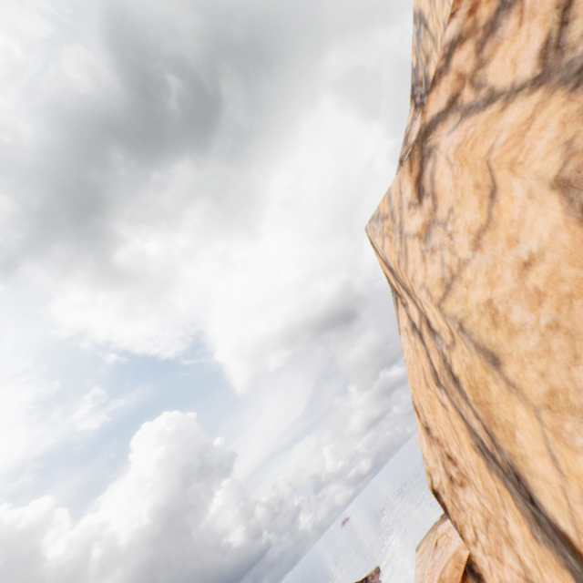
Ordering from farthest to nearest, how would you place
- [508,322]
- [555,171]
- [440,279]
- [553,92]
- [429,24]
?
[429,24], [440,279], [508,322], [553,92], [555,171]

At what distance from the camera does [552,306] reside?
67.3 inches

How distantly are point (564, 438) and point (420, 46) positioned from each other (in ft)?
21.7

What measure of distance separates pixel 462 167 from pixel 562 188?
3.32 feet

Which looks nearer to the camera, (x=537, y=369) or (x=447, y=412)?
(x=537, y=369)

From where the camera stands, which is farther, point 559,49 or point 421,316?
point 421,316

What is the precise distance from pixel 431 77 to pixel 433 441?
7.08 m

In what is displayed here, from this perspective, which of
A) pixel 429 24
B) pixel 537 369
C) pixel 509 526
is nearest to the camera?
pixel 537 369

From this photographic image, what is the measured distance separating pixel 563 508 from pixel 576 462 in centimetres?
74

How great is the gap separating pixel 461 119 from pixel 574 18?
851mm

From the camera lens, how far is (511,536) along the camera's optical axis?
3.70m

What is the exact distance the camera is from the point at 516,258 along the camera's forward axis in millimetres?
1931

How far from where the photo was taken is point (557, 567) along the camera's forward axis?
8.75 feet

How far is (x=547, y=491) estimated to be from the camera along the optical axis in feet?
7.38

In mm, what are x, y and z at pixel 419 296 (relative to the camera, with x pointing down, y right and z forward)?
(65, 1656, 3771)

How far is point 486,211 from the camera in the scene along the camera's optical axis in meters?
2.14

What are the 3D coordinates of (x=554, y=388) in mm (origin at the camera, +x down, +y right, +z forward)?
(592, 1604, 1779)

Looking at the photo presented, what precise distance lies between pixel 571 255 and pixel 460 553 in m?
11.7

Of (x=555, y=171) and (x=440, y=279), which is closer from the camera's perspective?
(x=555, y=171)

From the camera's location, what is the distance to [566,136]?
149cm

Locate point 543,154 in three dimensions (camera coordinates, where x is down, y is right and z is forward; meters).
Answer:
(-0.74, 1.37, 1.58)

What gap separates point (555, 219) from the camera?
5.27ft

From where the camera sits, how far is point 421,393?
5750mm
